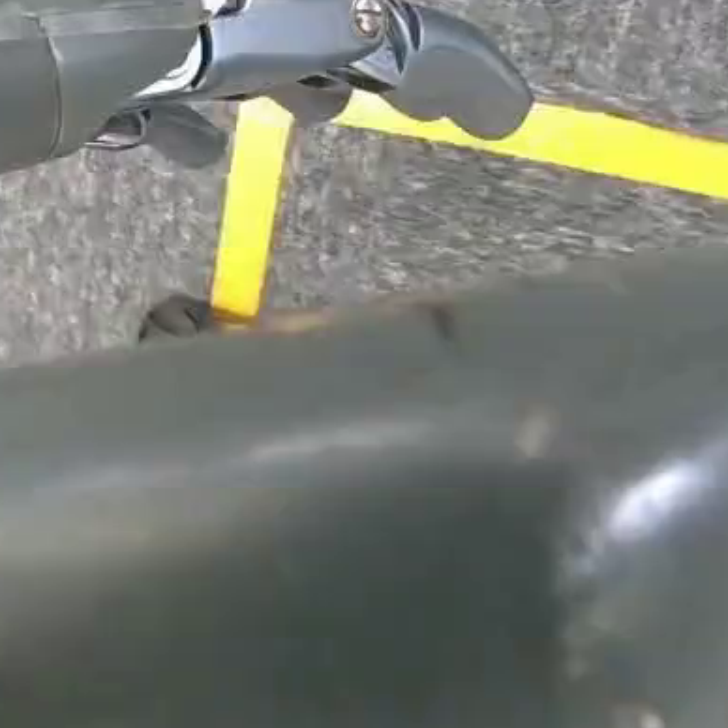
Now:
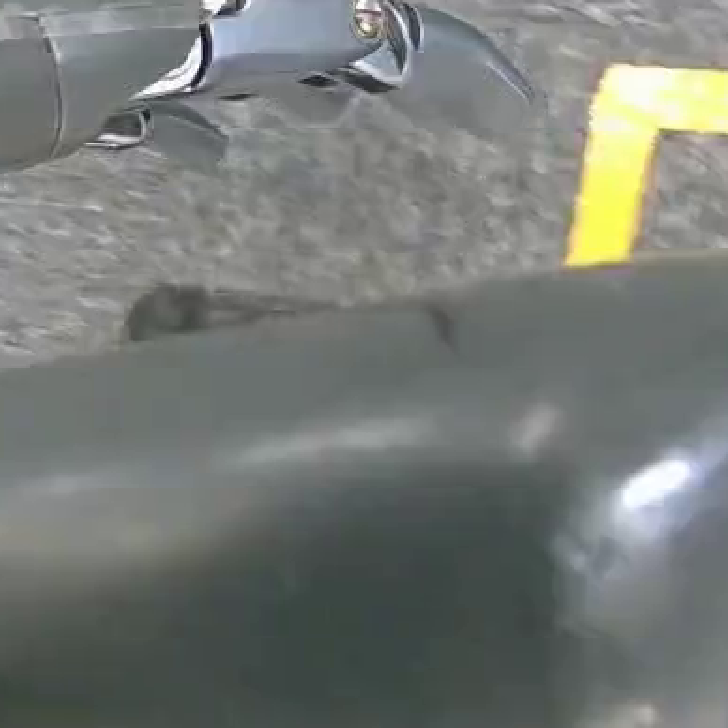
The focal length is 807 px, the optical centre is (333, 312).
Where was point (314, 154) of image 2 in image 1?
[323, 177]
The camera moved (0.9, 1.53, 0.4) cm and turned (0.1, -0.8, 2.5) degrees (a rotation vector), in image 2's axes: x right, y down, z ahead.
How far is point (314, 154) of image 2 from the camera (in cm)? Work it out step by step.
Same point in image 1: (323, 177)
Lens distortion: small
With the camera's turn undone = (323, 177) rotated by (-0.1, 0.8, -2.5) degrees = (328, 179)
Shift in y = 179 − 154 = 25 px
Pixels from centre = 179 − 312 = -133 px
Depth = (focal length × move down − pixels from centre × move ahead) ÷ shift = (807 × 1.53 − (-133) × 0.4) ÷ 25 = (1234.71 − (-53.2)) ÷ 25 = 1287.91 ÷ 25 = 51.5 cm
